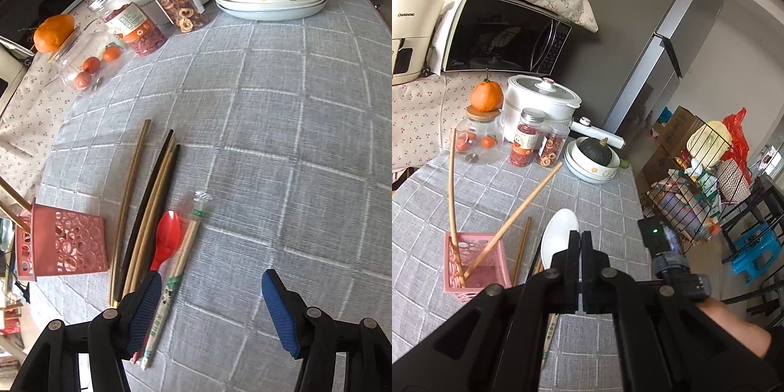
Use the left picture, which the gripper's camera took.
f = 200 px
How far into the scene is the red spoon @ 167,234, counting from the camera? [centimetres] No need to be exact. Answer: The depth is 18 cm.
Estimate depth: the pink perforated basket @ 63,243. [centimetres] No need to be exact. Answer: I'd say 16 cm.
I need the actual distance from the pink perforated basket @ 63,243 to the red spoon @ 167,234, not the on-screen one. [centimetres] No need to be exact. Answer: About 11 cm apart.
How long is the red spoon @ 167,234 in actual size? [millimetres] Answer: I'd put the red spoon @ 167,234 at 51 mm.
